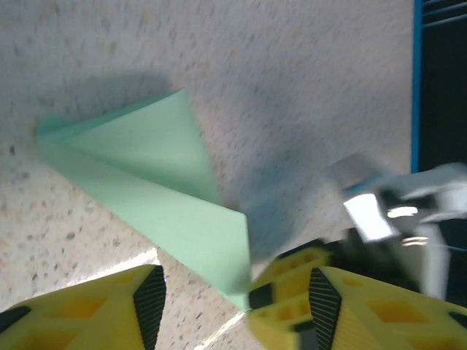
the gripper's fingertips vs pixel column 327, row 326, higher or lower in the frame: Higher.
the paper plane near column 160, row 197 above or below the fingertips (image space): Above.
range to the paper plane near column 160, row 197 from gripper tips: 3.8 in.
